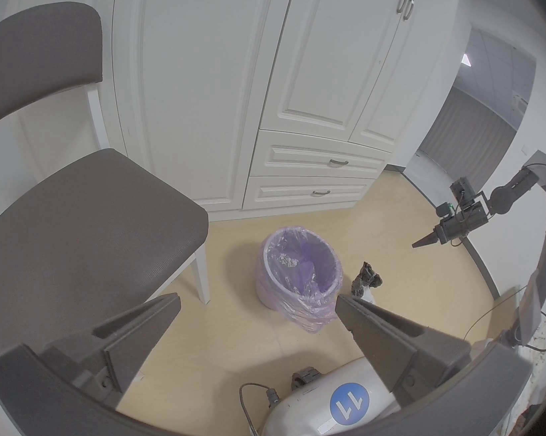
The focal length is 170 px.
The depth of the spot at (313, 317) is 39 centimeters.
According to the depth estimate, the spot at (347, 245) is 90 centimeters from the camera.
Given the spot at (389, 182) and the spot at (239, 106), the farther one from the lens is the spot at (389, 182).
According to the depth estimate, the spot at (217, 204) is 68 centimeters from the camera.
